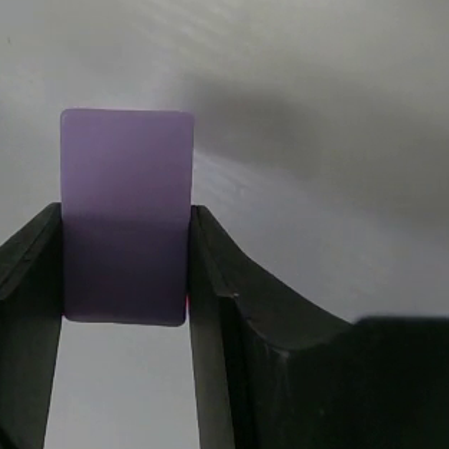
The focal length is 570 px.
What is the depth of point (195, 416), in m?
0.215
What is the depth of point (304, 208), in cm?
17.4
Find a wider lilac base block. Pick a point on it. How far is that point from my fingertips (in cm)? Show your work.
Where the fingertips would meet: at (126, 217), depth ~ 14.9 cm
Wider lilac base block: at (125, 159), depth ~ 12.7 cm
Ahead = object depth - fingertip depth = 12.7 - 14.9 = -2.2 cm
Right of the fingertips ~ 0.1 cm
Down from the fingertips ~ -1.6 cm
Straight-line distance = sqrt(ahead**2 + right**2 + down**2) = sqrt((-2.2)**2 + 0.1**2 + (-1.6)**2) = 2.7 cm
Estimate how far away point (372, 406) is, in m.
0.032
